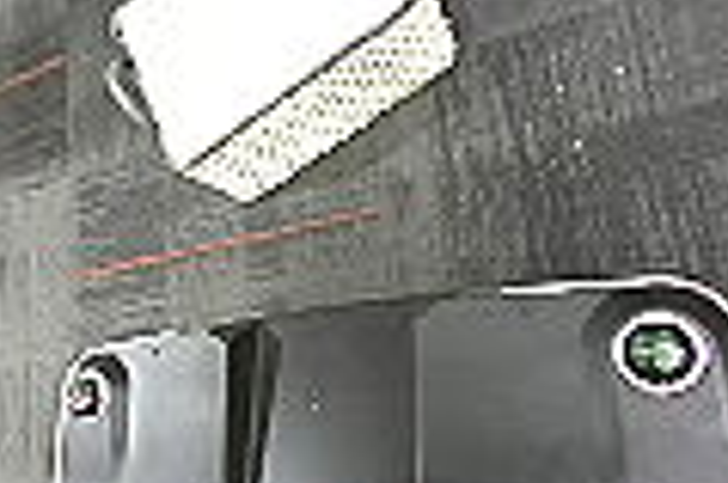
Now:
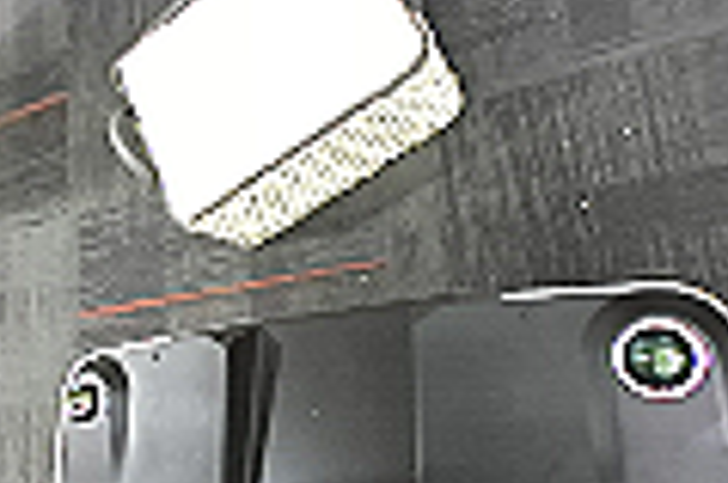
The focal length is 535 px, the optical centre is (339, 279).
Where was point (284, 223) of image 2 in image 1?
[280, 174]
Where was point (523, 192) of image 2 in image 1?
[516, 137]
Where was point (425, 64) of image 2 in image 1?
[417, 1]
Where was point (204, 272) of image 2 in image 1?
[203, 228]
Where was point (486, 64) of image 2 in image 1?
[480, 11]
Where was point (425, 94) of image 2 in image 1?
[418, 35]
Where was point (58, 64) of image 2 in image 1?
[58, 28]
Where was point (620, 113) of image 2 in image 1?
[613, 53]
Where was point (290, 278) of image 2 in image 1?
[287, 229]
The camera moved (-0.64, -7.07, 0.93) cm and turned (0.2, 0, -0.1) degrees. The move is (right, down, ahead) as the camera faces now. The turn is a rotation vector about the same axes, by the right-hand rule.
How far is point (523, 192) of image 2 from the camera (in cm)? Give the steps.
In image 1: (516, 137)
Lens distortion: small
Corrected for the turn = (516, 137) rotated by (-0.2, 0, 0.1) degrees = (516, 139)
Disparity in y = 139 − 192 = -53 px
Pixels from centre = 139 − 279 = -140 px
Depth = (focal length × move down − pixels from centre × move ahead) ÷ disparity = (535 × (-7.07) − (-140) × 0.93) ÷ (-53) = (-3782.45 − (-130.2)) ÷ (-53) = -3652.25 ÷ (-53) = 68.9 cm
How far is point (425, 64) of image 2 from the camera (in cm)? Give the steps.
In image 1: (417, 1)
Lens distortion: small
Corrected for the turn = (417, 1) rotated by (-0.2, 0, 0.1) degrees = (417, 4)
Disparity in y = 4 − 64 = -60 px
Pixels from centre = 4 − 279 = -275 px
Depth = (focal length × move down − pixels from centre × move ahead) ÷ disparity = (535 × (-7.07) − (-275) × 0.93) ÷ (-60) = (-3782.45 − (-255.75)) ÷ (-60) = -3526.7 ÷ (-60) = 58.8 cm
